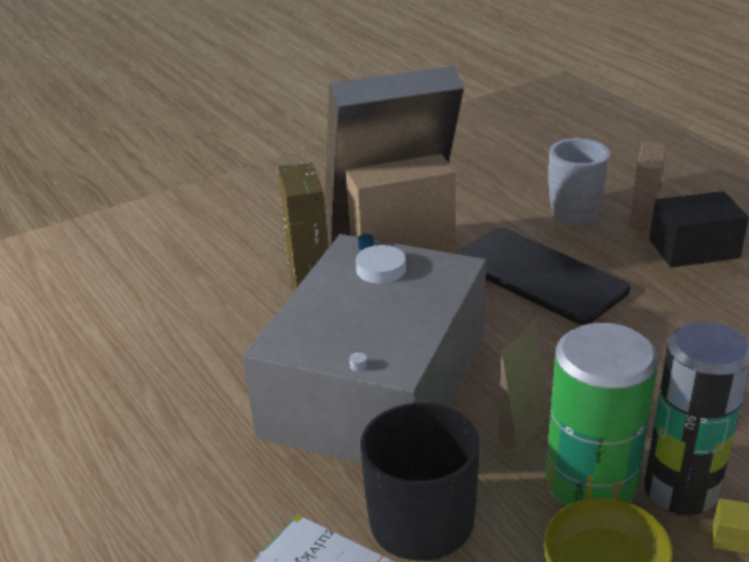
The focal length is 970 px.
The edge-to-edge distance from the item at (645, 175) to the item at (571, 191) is 3 centimetres.
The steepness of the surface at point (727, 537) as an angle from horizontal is 90 deg.
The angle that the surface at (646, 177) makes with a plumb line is 0 deg.
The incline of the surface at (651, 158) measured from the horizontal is 1 deg.
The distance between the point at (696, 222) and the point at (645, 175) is 8 centimetres.
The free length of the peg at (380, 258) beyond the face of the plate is 1 centimetre.
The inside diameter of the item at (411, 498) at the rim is 7 centimetres.
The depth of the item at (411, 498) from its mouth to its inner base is 7 centimetres.
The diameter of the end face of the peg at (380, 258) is 4 centimetres.
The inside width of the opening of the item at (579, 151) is 5 centimetres.
